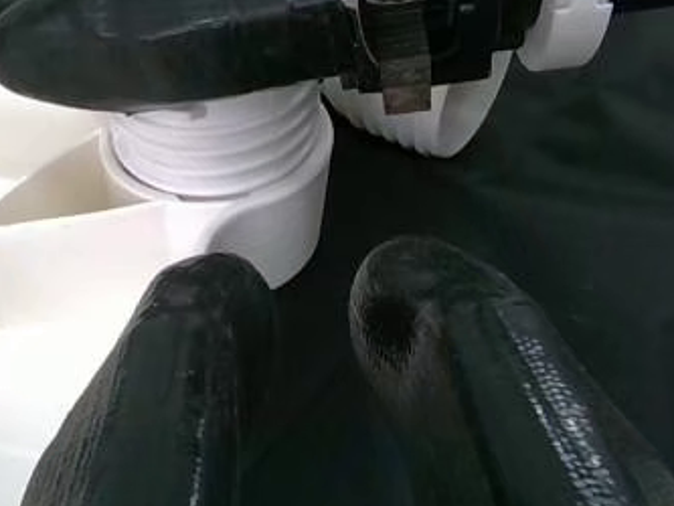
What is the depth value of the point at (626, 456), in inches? 2.6 in
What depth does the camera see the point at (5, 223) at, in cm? 17.3 cm
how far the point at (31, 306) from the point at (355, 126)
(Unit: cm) 11.4 cm
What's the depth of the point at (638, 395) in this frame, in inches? 7.8 in
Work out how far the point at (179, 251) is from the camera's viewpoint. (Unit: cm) 16.7 cm
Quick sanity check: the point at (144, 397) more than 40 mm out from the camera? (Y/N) Y
